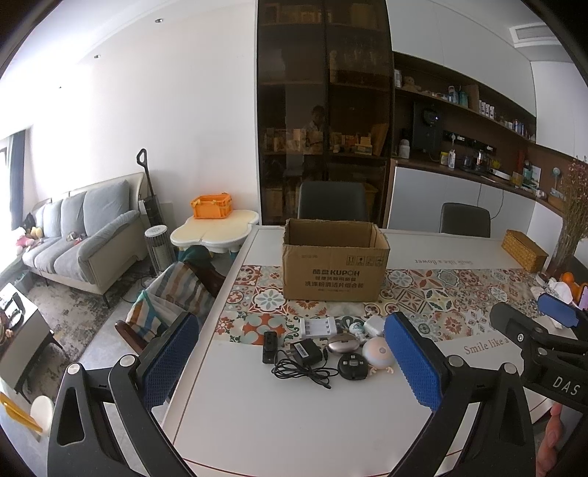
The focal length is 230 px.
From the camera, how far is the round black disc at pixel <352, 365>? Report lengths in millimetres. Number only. 351
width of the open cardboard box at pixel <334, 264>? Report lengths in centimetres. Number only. 23.1
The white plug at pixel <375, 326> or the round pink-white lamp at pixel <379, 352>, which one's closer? round pink-white lamp
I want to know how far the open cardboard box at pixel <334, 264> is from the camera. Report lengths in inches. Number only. 18.9
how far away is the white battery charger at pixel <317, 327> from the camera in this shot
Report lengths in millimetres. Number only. 459
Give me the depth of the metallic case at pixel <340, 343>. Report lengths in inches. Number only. 15.5
